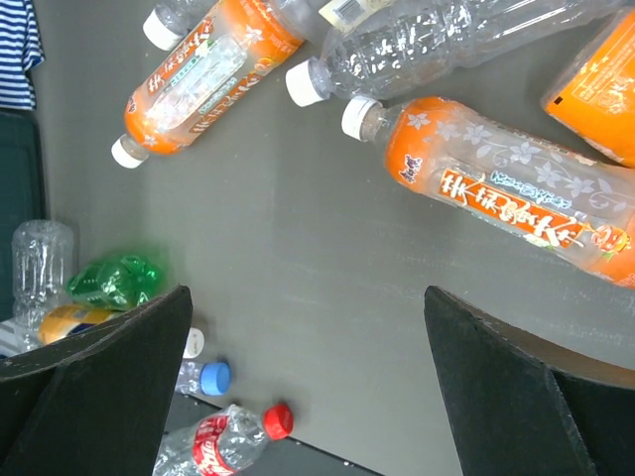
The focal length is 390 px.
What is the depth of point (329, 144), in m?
0.333
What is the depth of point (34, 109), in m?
0.489
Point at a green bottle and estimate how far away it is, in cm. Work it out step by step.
Location: (122, 282)
Edge pixels: (115, 256), (115, 309)
Size in pixels = 309 - 256 = 53 px
Real size ~ 5.6 cm
Distance = focal length * real size / size in pixels = 390 * 5.6 / 53 = 41.2 cm
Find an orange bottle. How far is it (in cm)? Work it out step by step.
Location: (568, 202)
Edge pixels: (481, 218), (519, 132)
Size in pixels = sqrt((519 - 481)**2 + (218 - 132)**2) = 94 px
Real size ~ 5.6 cm
Distance = focal length * real size / size in pixels = 390 * 5.6 / 94 = 23.2 cm
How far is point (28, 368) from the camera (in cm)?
7.3
